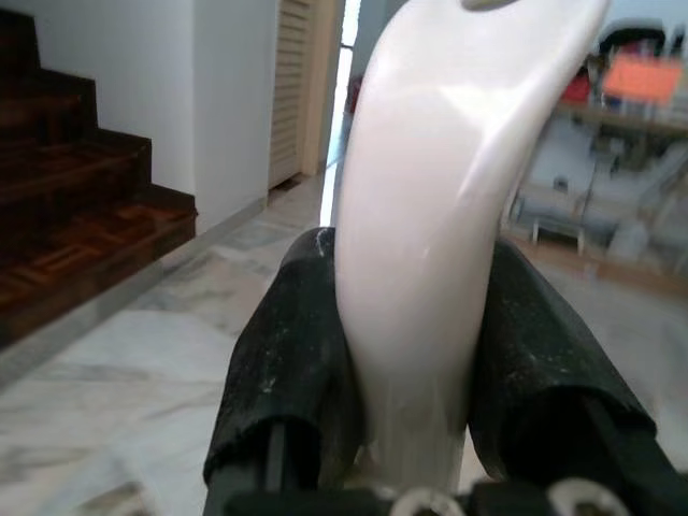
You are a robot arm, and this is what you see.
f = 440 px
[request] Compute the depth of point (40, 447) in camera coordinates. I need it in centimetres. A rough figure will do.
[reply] Maybe 89 centimetres.
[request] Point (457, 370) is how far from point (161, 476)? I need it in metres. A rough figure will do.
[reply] About 1.00 metres.
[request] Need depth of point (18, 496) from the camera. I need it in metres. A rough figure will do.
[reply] 0.82 metres from the camera.
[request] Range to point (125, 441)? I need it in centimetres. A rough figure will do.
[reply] Roughly 92 centimetres from the viewpoint.
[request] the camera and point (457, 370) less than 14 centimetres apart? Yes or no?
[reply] Yes
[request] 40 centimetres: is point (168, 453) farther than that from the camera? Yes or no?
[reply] Yes
